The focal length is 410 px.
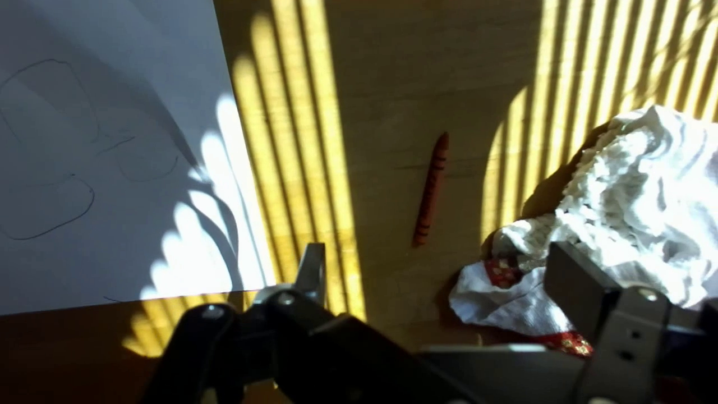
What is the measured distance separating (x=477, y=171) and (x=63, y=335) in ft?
1.119

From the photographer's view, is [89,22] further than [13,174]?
No

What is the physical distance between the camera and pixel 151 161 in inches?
10.48

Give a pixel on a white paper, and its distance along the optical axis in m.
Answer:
(112, 129), 0.255 m

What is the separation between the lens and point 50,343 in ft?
1.069

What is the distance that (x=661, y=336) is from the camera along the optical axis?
0.304ft

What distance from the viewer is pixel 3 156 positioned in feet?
0.847

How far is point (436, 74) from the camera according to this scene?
25.5 centimetres

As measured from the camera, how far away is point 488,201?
0.299 meters

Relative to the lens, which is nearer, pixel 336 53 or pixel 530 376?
pixel 530 376

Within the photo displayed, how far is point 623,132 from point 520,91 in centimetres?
6.8

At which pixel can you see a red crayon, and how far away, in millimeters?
(431, 191), 285 millimeters

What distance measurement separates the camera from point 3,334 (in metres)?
0.318

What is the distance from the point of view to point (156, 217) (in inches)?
11.19

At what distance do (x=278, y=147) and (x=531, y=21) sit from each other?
17.3cm

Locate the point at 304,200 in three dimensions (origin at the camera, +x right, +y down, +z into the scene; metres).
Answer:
(-0.040, -0.003, 0.287)

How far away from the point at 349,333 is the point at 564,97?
0.795ft

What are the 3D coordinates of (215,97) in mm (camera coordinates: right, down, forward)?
(-89, -65, 251)

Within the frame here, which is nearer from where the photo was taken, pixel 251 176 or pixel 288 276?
pixel 251 176
